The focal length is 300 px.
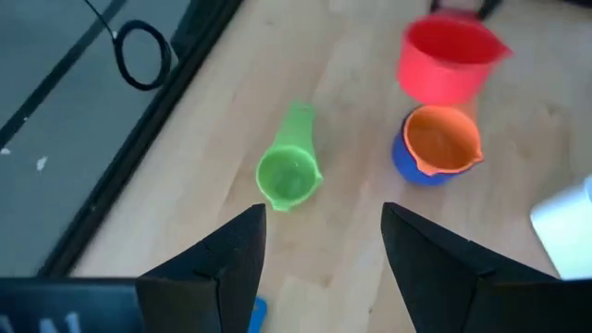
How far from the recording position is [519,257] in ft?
1.06

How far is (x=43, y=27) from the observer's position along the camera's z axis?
4.883 ft

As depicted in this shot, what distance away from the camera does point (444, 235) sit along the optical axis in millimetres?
78

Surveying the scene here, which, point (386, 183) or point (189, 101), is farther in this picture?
point (189, 101)

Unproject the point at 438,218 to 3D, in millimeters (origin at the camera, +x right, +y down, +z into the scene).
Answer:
(160, 56, 339)

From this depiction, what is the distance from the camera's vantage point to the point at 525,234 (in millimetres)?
333

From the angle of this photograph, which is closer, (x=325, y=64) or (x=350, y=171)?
(x=350, y=171)

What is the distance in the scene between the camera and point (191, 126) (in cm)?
37.9

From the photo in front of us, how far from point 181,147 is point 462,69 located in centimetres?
30.8

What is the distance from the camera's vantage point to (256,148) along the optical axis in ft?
1.21

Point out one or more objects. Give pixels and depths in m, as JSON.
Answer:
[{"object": "blue cup", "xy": [404, 161], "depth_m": 0.326}]

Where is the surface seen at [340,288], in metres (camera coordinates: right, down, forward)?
(0.044, 0.123, 0.310)

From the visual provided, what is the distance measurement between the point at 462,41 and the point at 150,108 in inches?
13.53

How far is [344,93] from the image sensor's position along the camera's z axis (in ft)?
1.31

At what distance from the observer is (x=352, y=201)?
0.35 m

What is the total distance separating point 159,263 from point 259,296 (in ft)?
0.37

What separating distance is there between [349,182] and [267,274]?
138 millimetres

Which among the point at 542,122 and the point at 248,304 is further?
the point at 542,122
